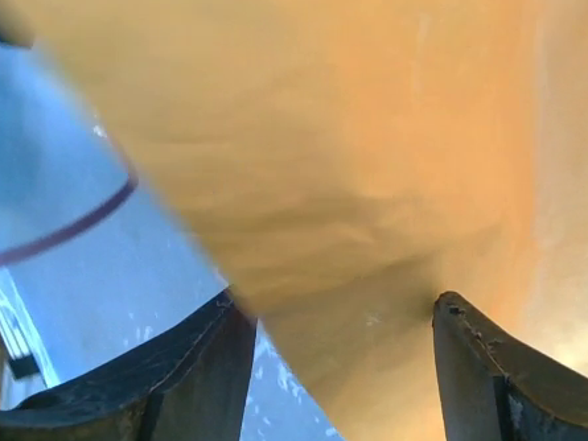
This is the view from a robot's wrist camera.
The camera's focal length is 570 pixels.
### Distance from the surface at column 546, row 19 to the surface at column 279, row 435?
About 25.7 cm, straight-line.

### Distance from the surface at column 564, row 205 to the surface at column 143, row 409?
About 15.6 cm, straight-line.

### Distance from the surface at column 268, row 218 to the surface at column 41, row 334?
About 56.5 cm, straight-line.

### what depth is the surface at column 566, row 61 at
Approximately 17.5 cm.

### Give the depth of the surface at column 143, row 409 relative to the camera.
7.5 cm.

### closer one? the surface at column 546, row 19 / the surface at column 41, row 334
The surface at column 546, row 19 is in front.

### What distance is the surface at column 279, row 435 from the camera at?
It's roughly 32.7 cm from the lens.

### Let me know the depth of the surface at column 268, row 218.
It's 13.4 cm away.

